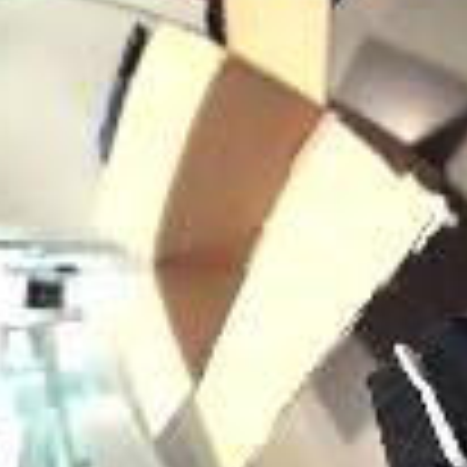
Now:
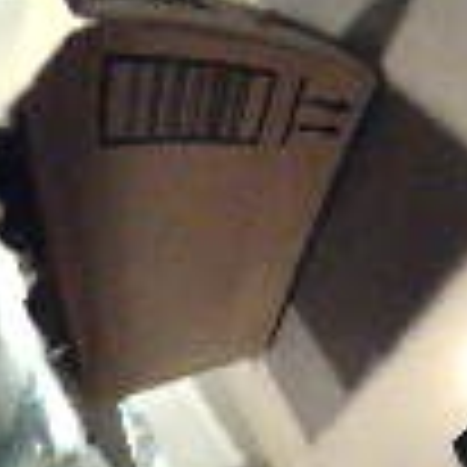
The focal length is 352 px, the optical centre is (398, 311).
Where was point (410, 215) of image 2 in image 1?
[461, 266]
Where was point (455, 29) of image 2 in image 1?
out of view
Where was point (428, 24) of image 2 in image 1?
out of view
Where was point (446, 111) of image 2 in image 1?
out of view
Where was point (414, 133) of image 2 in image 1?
out of view
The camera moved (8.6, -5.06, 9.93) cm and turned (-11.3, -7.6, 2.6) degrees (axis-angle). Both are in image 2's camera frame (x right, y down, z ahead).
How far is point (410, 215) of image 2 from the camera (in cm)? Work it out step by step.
Same point in image 1: (461, 266)
Lens distortion: small
With the camera's turn undone = (461, 266) rotated by (11.3, 7.6, -2.6) degrees = (511, 185)
Shift in x = 511 − 410 = 101 px
Pixels from centre = 511 − 398 = 113 px
Depth = (focal length × move right − pixels from centre × move ahead) ÷ shift = (352 × 8.6 − 113 × 9.93) ÷ 101 = (3027.2 − 1122.09) ÷ 101 = 1905.11 ÷ 101 = 18.9 cm
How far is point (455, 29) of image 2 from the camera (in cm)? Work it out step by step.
Same point in image 1: out of view, so can't triangulate
Depth by eye ≈ 14.2 cm
